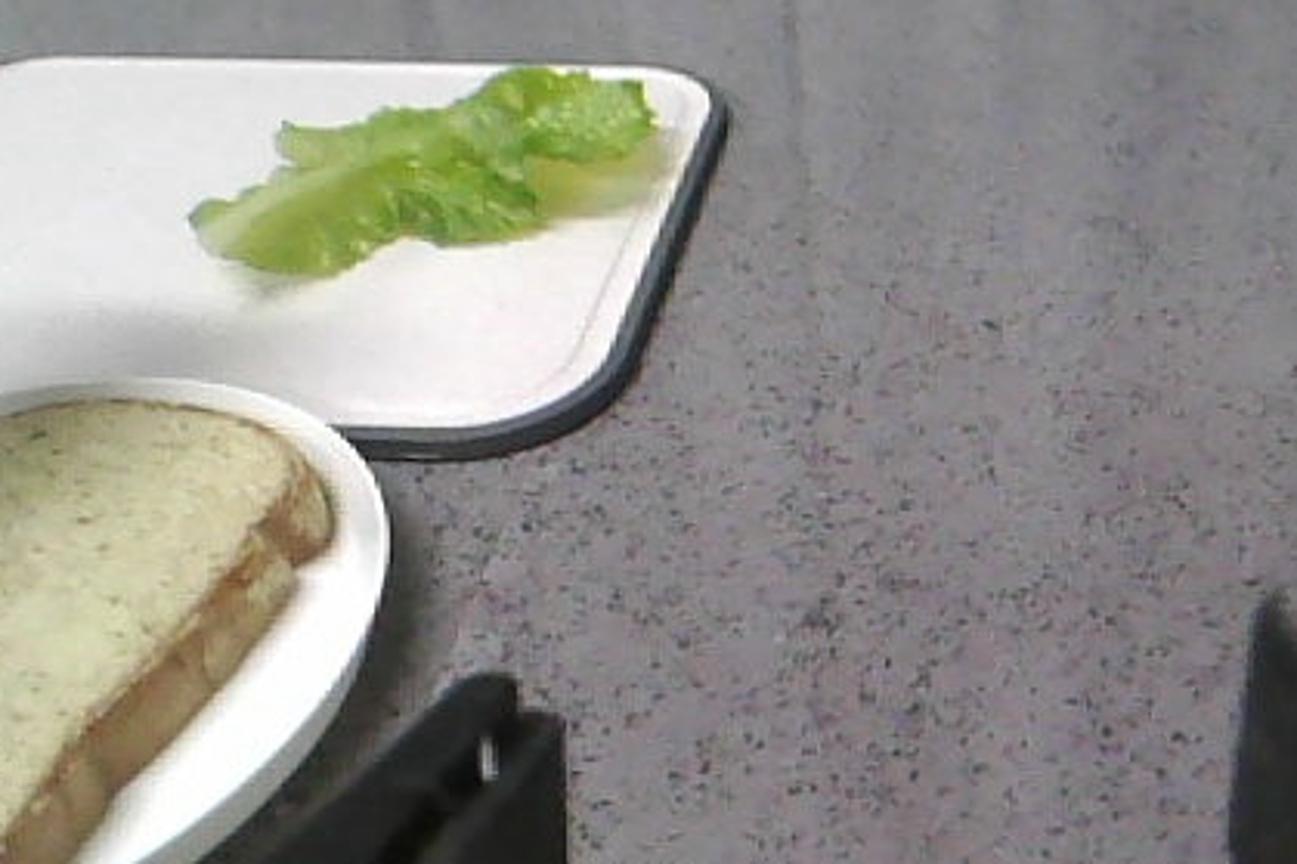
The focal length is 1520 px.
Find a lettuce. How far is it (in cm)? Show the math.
Pixel: (543, 144)
Edge pixels: (199, 231), (655, 117)
Size in pixels = √((655 − 199)² + (231 − 117)²) = 470 px
True size ≈ 15.0 cm
Distance = focal length × true size ÷ size in pixels = 1520 × 15.0 ÷ 470 = 48.5 cm
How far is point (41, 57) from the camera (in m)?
0.652
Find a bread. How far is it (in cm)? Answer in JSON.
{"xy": [88, 558], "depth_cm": 33.5}
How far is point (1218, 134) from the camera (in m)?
0.566
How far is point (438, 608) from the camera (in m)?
0.366
